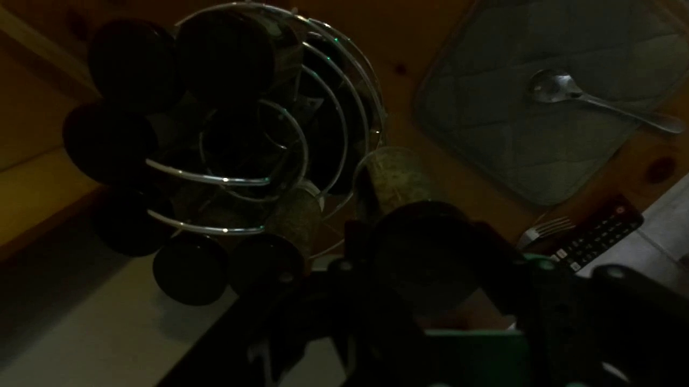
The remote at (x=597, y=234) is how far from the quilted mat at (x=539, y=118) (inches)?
6
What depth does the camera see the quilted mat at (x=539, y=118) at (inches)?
16
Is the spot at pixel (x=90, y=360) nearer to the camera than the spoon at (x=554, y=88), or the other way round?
spot at pixel (x=90, y=360)
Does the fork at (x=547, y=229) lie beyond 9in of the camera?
Yep.
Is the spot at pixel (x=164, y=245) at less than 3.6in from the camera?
Nope.
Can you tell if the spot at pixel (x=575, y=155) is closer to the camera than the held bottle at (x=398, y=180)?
Nope.
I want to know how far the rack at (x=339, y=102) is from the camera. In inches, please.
11
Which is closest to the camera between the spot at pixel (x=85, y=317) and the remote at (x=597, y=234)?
spot at pixel (x=85, y=317)
